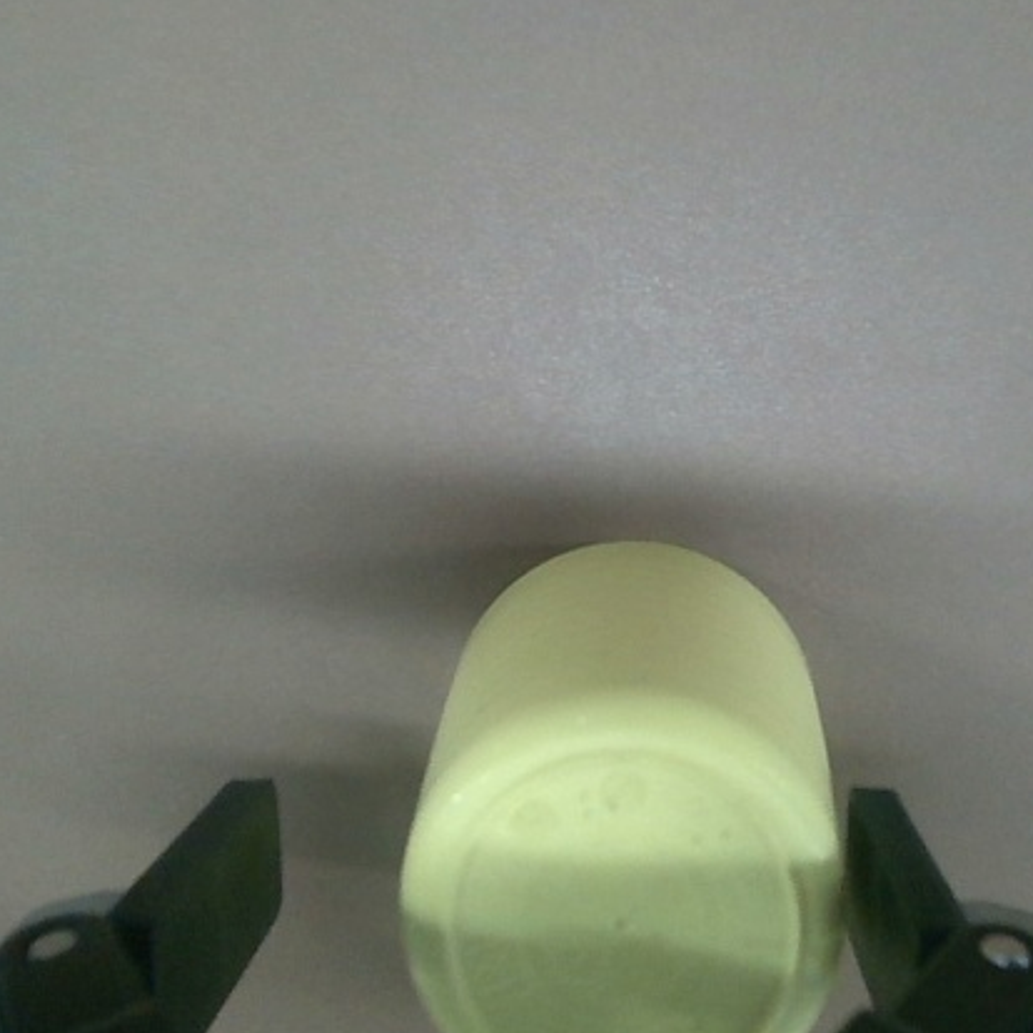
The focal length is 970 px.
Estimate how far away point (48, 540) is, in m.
0.198
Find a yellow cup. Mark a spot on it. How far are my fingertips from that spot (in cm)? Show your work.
Where the fingertips would meet: at (571, 812), depth ≈ 16.4 cm
Yellow cup: at (620, 879), depth ≈ 11.8 cm
Forward = object depth - fingertip depth = 11.8 - 16.4 = -4.6 cm
Right of the fingertips ≈ 0.9 cm
Down from the fingertips ≈ -0.8 cm
Distance = sqrt(forward^2 + right^2 + down^2) = sqrt((-4.6)^2 + 0.9^2 + (-0.8)^2) = 4.8 cm
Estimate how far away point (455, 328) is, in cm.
19.7
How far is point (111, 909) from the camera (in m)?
0.116
